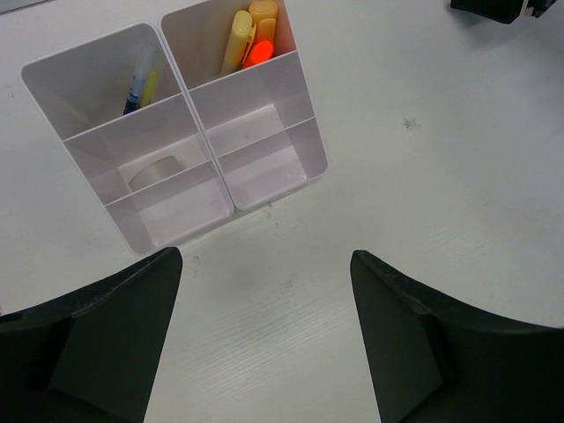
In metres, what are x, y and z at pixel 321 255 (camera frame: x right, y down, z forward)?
(0.048, 0.043, 0.385)

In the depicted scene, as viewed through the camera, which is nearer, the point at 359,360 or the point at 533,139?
the point at 359,360

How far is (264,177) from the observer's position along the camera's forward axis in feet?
1.236

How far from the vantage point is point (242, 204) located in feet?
1.220

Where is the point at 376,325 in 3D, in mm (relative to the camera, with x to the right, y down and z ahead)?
(33, 36, 114)

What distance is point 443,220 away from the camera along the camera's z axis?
0.408 meters

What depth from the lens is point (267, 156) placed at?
0.378m

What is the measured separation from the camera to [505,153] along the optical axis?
423 mm

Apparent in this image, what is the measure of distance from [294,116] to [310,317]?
0.709ft

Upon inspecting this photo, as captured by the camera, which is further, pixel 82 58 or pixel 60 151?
pixel 60 151

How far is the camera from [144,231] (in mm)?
345

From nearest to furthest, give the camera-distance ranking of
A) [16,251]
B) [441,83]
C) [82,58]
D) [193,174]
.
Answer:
1. [82,58]
2. [193,174]
3. [16,251]
4. [441,83]

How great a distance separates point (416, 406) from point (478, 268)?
0.391 m

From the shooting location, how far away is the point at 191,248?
1.199ft

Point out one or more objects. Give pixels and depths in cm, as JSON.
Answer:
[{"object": "tray", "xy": [308, 123], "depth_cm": 30.2}]

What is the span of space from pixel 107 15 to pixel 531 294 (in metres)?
0.587

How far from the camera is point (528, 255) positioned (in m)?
0.422

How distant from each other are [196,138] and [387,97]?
0.739ft
